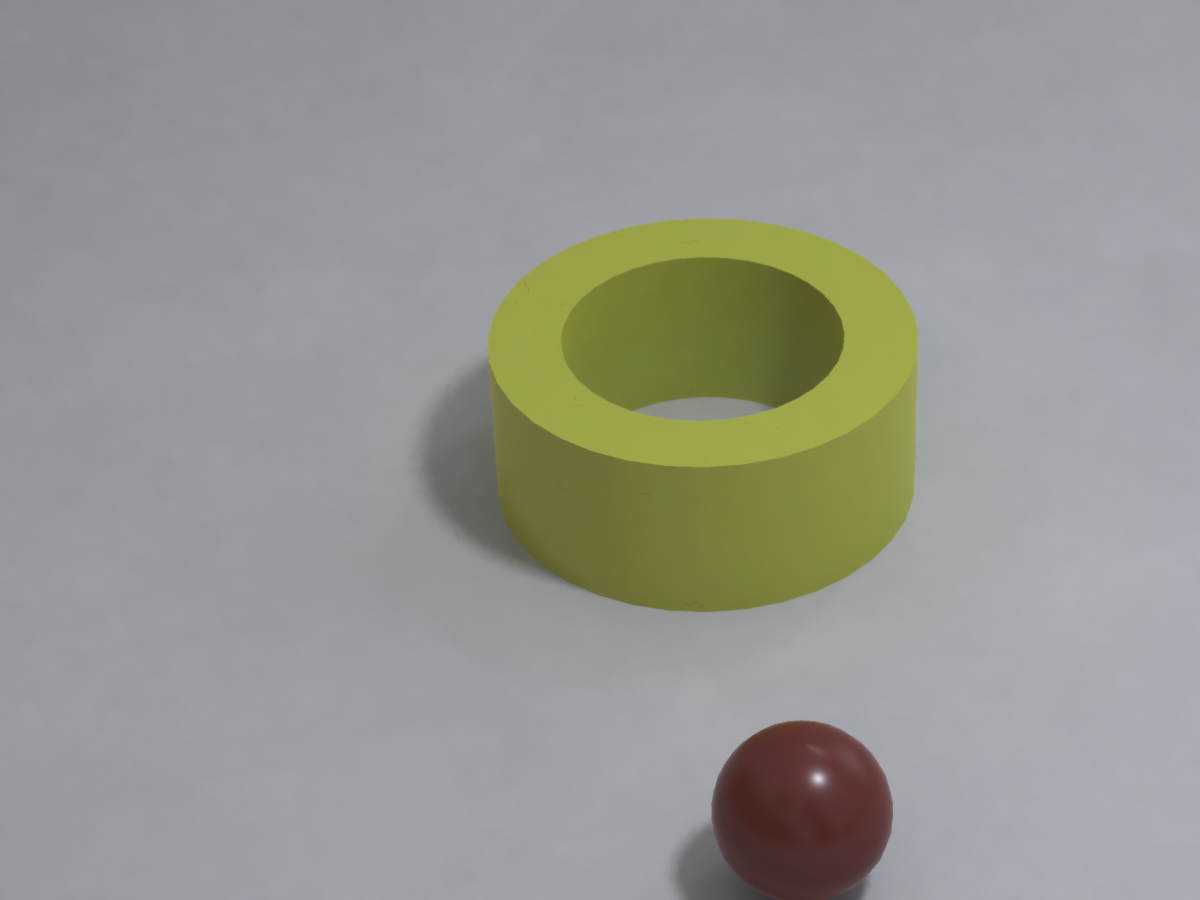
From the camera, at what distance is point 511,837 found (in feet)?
2.715

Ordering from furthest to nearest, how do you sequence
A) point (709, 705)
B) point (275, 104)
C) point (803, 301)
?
point (275, 104), point (803, 301), point (709, 705)

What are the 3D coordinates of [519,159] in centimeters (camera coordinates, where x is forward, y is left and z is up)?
(107.4, 2.5, 9.2)

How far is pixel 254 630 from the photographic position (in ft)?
2.932

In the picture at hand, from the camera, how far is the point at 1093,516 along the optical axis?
919 mm

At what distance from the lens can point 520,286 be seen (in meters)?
0.932

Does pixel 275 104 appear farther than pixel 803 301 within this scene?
Yes

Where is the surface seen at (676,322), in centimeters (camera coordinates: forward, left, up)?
(95.3, -2.1, 3.6)

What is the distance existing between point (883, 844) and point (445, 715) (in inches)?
5.12

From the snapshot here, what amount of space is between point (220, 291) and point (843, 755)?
1.027 ft

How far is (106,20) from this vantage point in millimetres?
1154

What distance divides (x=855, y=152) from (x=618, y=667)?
25.6 cm

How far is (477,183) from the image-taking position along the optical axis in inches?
41.89

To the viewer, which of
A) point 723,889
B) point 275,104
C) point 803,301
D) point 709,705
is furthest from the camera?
point 275,104

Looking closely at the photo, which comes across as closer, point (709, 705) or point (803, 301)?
point (709, 705)

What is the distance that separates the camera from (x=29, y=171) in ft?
3.540

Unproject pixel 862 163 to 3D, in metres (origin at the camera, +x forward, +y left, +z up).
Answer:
(1.065, -0.082, 0.090)

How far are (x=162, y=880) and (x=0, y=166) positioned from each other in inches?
13.28

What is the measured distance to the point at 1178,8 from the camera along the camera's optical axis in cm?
113.5

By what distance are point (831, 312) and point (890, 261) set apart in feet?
0.340

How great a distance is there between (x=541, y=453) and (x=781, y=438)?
63mm

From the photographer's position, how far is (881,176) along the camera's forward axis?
3.474 feet

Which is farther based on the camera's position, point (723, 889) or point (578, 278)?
point (578, 278)
